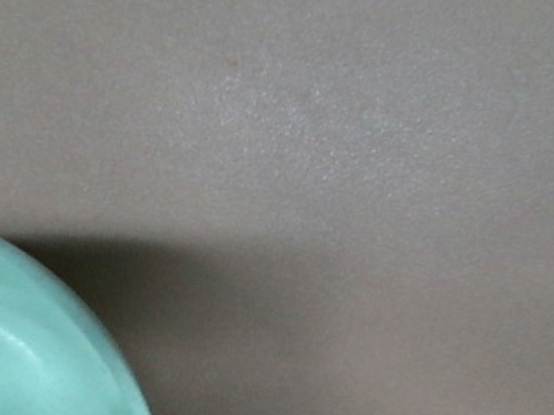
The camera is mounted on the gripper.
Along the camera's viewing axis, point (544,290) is 17.1 centimetres out.
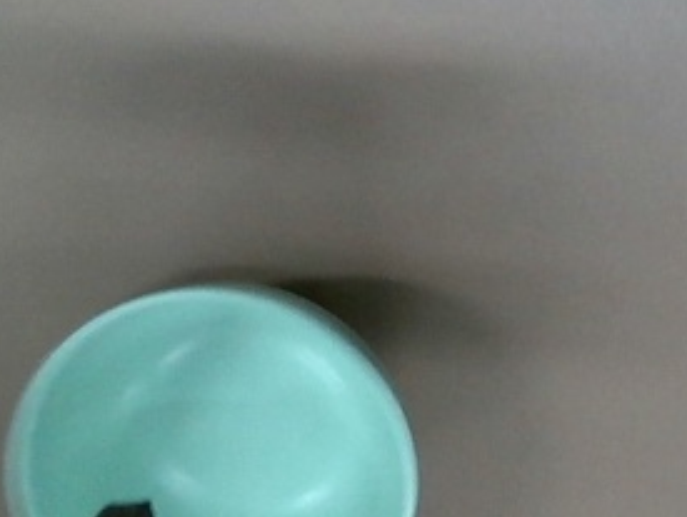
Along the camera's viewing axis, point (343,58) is 34.8 centimetres out.
